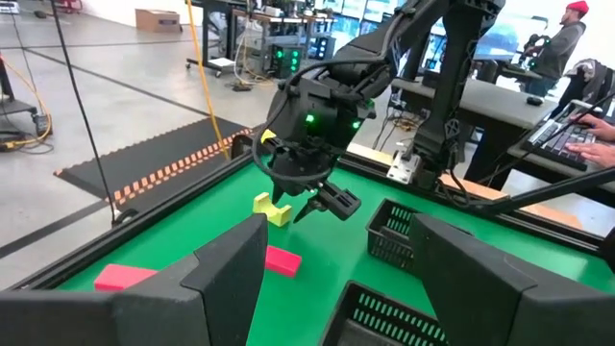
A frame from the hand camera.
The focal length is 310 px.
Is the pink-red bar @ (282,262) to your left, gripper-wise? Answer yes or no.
yes
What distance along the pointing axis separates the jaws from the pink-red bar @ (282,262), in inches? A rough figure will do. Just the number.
11
